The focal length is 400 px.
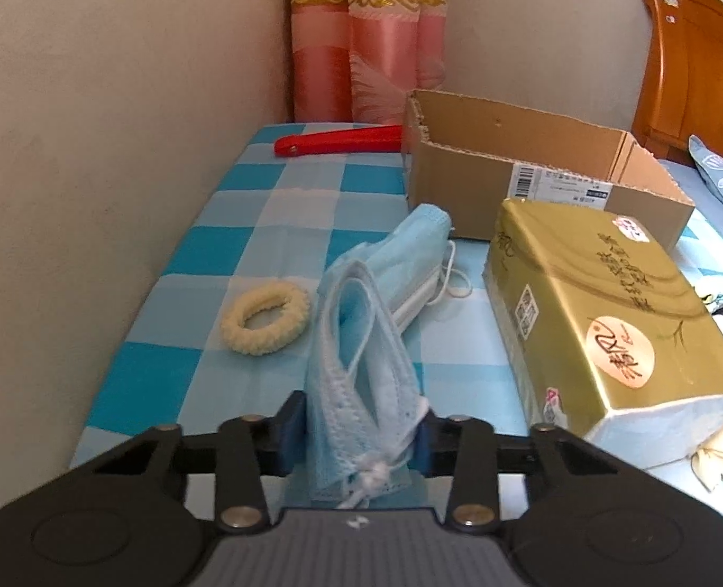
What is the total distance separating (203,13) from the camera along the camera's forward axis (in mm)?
237

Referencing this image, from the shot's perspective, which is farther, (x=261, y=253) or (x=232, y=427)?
(x=261, y=253)

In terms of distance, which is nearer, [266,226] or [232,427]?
[232,427]

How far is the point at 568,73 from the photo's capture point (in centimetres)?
91.4

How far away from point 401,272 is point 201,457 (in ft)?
0.444

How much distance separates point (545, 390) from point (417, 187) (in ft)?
0.499

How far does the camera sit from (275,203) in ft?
0.979

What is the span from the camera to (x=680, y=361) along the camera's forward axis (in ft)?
0.362

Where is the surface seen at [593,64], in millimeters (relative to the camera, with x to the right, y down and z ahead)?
(692, -691, 879)

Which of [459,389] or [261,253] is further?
[261,253]

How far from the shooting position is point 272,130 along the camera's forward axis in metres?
0.430

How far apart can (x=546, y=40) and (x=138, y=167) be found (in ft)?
3.728

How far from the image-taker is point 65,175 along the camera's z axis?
136 millimetres

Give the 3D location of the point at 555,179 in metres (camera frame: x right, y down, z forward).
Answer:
(0.123, -0.074, 0.223)

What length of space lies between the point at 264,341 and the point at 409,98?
8.88 inches

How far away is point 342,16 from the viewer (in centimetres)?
46.2

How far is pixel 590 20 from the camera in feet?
2.582

